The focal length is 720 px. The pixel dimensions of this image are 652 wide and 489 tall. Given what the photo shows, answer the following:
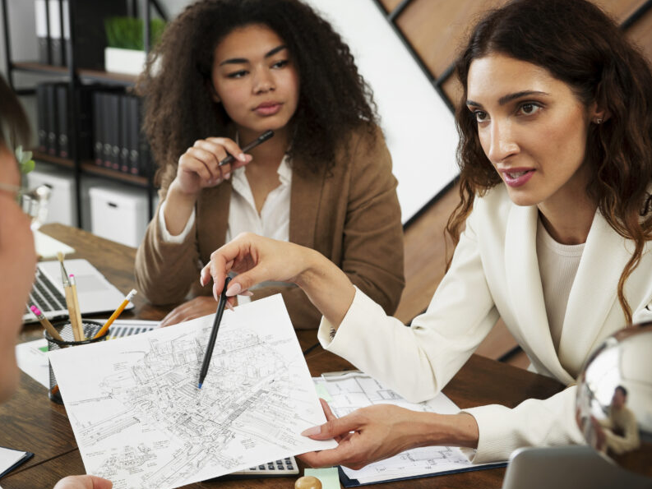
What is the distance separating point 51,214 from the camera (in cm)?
374

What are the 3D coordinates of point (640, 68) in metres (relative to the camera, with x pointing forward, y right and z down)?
(1.28, 0.55, -0.31)

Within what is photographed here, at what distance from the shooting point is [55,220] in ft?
12.4

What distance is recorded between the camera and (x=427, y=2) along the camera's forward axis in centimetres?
273

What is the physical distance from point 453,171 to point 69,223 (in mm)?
2037

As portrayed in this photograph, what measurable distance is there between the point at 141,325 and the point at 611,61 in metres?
1.03

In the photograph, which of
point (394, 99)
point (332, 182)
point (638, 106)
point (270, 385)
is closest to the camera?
point (270, 385)

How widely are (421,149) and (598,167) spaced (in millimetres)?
1572

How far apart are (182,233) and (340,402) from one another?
2.38 feet

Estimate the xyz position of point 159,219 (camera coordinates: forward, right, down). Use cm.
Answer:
(176, -41, -6)

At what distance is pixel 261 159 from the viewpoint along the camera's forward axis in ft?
6.31

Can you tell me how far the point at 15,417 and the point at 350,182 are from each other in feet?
3.22

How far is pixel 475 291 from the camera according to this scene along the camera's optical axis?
1.47 m

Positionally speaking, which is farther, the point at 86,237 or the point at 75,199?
the point at 75,199

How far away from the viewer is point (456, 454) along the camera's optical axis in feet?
3.62

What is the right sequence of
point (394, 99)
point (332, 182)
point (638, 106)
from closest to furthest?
1. point (638, 106)
2. point (332, 182)
3. point (394, 99)

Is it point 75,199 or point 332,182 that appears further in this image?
point 75,199

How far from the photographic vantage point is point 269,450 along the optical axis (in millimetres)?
966

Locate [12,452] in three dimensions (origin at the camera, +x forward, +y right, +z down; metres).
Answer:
(1.03, -0.46, 0.30)

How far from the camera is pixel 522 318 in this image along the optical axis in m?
1.40

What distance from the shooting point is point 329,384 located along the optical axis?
1.28 meters

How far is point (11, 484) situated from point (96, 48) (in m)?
2.98

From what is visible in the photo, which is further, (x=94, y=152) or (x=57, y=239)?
(x=94, y=152)
